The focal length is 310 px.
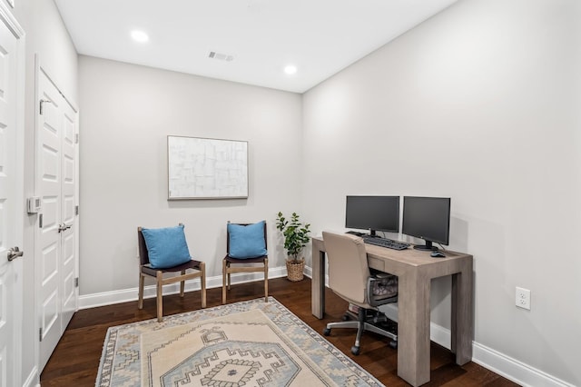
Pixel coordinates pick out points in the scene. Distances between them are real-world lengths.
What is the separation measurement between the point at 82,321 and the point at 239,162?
7.82 ft

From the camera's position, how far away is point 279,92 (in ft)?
14.4

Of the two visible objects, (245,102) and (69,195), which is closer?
(69,195)

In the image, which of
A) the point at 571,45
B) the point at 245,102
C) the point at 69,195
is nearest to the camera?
the point at 571,45

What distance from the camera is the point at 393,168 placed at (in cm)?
299

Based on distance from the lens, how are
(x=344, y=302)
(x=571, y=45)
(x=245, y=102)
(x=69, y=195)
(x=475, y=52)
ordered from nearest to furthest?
1. (x=571, y=45)
2. (x=475, y=52)
3. (x=69, y=195)
4. (x=344, y=302)
5. (x=245, y=102)

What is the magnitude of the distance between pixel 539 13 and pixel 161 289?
3559mm

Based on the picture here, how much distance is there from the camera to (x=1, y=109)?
1.47 m

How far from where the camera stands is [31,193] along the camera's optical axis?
6.13 ft

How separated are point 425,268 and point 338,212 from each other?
1818 mm

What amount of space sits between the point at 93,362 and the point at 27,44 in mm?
2154

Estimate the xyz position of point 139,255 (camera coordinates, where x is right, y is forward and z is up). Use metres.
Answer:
(-1.62, 3.29, -0.67)

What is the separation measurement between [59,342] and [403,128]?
3494 mm

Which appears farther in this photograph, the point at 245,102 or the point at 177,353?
the point at 245,102

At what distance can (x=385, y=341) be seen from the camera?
2539 mm

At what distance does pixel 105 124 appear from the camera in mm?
3369

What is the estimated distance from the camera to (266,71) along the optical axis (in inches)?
147

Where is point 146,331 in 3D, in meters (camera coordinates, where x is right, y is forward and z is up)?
(-1.27, 2.71, -1.21)

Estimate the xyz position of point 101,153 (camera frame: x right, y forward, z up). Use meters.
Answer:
(-2.07, 3.35, 0.43)

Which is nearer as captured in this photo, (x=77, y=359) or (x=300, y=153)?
(x=77, y=359)

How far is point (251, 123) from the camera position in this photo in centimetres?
420

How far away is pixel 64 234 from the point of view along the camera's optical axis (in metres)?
2.69

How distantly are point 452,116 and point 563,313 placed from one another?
4.91 feet
